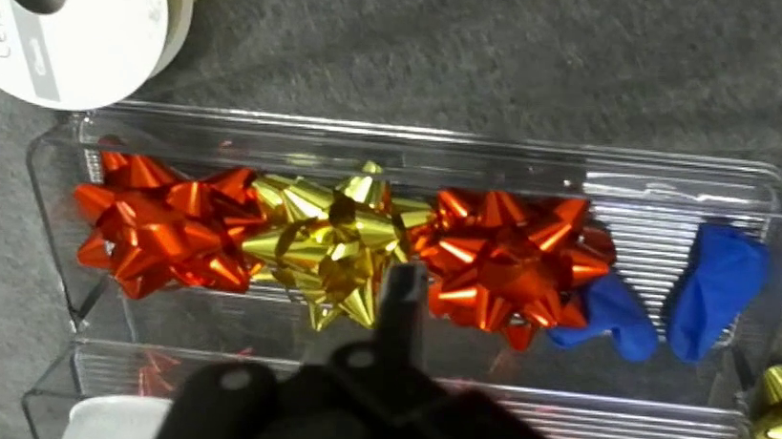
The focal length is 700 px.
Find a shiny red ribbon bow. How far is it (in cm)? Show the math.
Position in the image: (173, 222)
Opposite edges: (87, 220), (243, 239)
Span in the image = √((243 − 87)² + (239 − 220)²) = 157 px
Actual span ≈ 5.3 cm
Depth = focal length × actual span / span in the image = 700 × 5.3 / 157 = 23.6 cm
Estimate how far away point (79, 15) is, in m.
0.216
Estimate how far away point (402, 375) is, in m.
0.111
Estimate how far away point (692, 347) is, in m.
0.261
